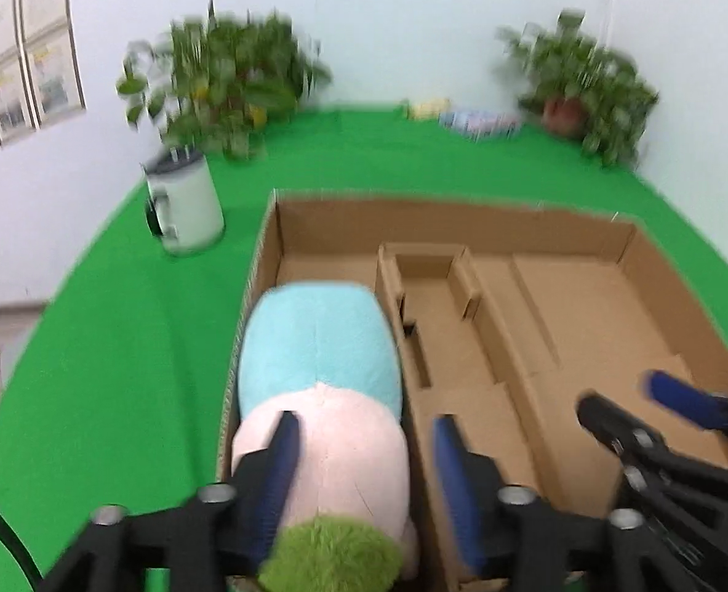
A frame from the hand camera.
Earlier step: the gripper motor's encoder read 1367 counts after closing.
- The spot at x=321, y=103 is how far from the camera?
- 105.6 centimeters.
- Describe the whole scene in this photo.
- An open cardboard box with dividers sits on a green surface, with a soft pastel toy in its left section. A pale cup with a dark lid stands to the left, and leafy plants are at the back near the white walls. Black and blue gripper parts show along the bottom and right edges.
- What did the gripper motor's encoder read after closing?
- It read 1367 counts.
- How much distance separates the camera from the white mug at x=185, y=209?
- The depth is 41.1 centimeters.
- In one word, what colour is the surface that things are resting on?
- Green
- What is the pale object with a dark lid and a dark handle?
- A lidded mug
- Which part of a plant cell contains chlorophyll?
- The chloroplast
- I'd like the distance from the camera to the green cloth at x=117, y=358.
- The depth is 31.4 centimeters.
